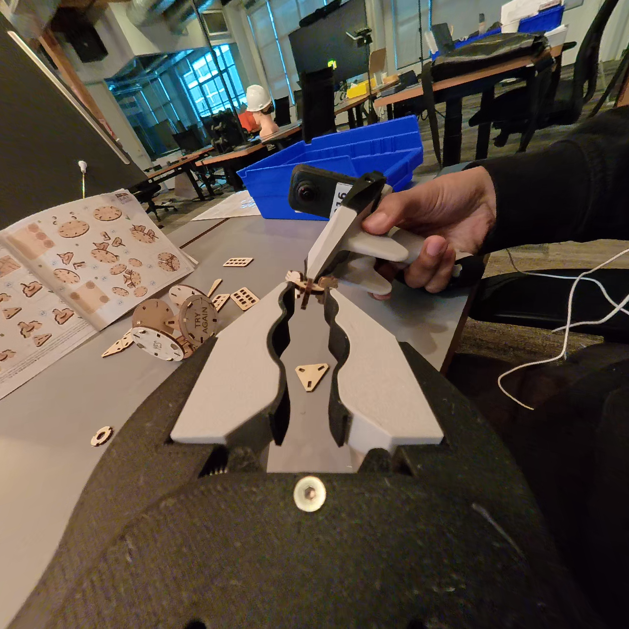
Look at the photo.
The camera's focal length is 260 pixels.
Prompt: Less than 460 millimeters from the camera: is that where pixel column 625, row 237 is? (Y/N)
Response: Y.

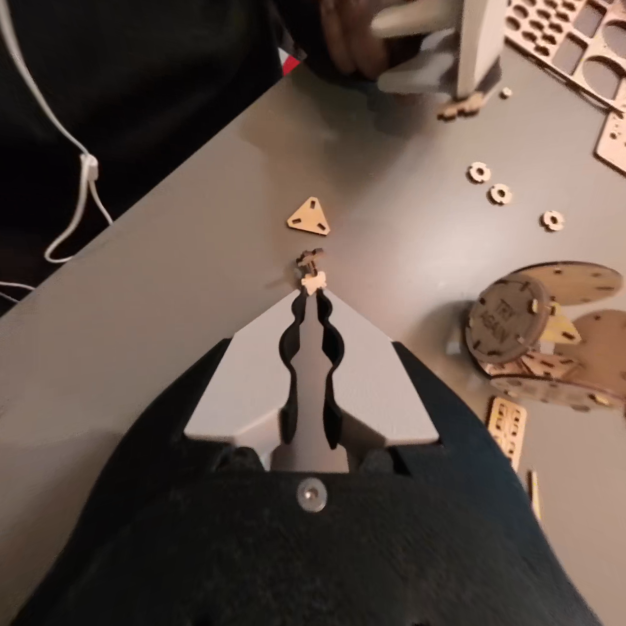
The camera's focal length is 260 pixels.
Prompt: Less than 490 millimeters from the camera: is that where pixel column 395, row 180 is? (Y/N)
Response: Y.

